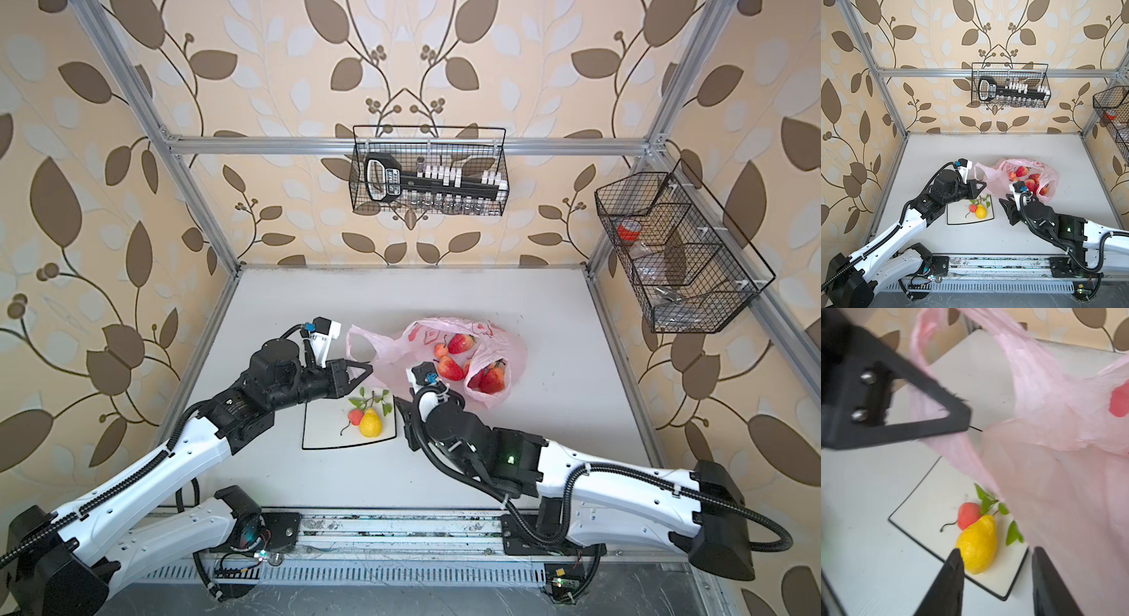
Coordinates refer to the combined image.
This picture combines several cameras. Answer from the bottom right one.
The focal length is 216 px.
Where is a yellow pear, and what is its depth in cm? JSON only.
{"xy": [977, 543], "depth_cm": 25.6}
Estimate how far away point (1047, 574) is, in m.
0.08
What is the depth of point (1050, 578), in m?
0.07
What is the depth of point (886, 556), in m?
0.33
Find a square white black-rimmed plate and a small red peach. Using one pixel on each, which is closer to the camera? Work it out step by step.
Square white black-rimmed plate: at (921, 515), depth: about 35.6 cm
Small red peach: at (968, 514), depth: about 30.5 cm
Comparison: 30.5 < 35.6
Answer: small red peach
